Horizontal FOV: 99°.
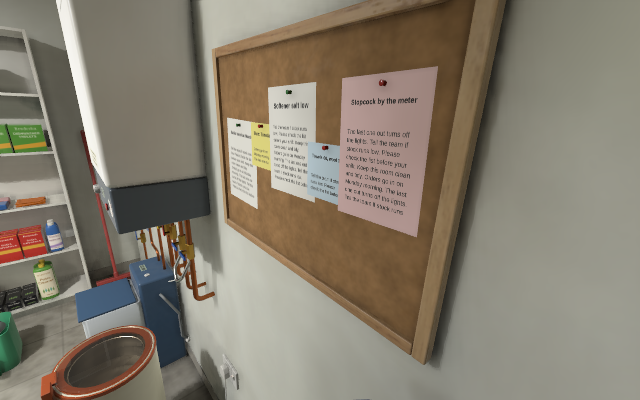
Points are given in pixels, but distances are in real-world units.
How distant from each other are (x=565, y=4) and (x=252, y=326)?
38.44 inches

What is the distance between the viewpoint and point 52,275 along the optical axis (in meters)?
2.039

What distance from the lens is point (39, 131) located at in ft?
5.916

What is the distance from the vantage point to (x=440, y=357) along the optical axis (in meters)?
0.397

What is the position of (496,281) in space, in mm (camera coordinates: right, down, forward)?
(206, 95, 322)

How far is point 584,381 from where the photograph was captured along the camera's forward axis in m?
0.278

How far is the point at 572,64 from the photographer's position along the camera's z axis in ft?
0.798

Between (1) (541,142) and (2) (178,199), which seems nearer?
(1) (541,142)

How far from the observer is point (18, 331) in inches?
73.08

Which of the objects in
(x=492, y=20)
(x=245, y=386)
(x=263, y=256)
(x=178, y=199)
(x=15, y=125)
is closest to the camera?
(x=492, y=20)

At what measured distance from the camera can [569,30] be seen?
241 mm

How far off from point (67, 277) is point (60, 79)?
1561 millimetres

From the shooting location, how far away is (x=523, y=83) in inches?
10.66

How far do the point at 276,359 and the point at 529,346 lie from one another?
26.97 inches

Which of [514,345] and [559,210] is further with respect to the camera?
[514,345]

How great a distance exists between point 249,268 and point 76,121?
222.1cm

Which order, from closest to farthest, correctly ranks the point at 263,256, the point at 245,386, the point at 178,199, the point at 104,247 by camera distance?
the point at 263,256
the point at 178,199
the point at 245,386
the point at 104,247

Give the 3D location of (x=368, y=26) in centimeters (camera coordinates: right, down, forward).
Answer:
(6.5, -23.2, 36.9)

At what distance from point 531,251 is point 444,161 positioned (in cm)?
13.1

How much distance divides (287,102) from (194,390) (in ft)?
5.590

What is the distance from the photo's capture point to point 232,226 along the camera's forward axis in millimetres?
811

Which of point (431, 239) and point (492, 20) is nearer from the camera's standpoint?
point (492, 20)

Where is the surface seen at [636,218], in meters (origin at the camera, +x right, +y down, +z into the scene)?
(0.266, 0.016, 0.232)
